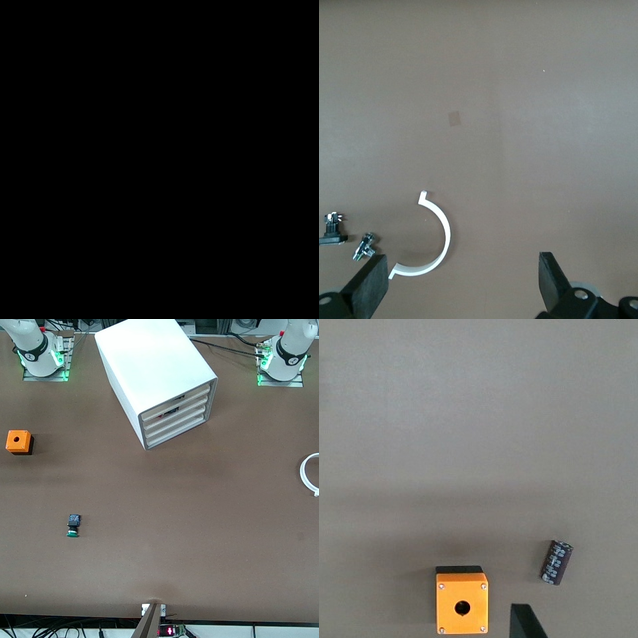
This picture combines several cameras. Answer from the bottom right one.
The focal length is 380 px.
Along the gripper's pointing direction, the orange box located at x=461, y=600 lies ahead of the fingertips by 0.37 meters.
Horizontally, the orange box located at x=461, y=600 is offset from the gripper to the right.
